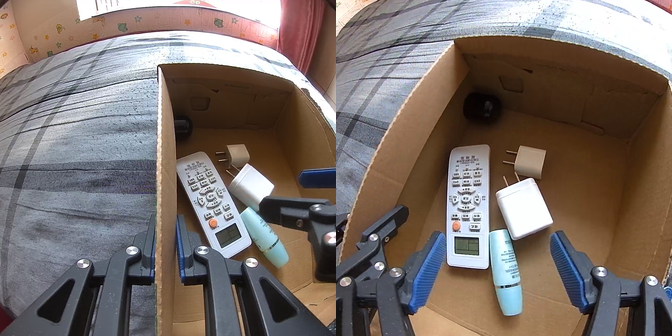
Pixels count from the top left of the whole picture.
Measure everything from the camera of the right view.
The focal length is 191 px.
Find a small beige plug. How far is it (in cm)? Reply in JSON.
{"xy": [530, 162], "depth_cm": 19.0}
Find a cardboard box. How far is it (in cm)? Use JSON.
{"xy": [404, 142], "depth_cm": 14.7}
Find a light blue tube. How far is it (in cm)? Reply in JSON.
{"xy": [505, 271], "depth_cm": 16.5}
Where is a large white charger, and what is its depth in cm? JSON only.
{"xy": [523, 208], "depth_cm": 17.6}
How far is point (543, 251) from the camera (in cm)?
18.6
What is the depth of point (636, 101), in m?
0.136
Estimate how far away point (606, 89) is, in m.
0.145
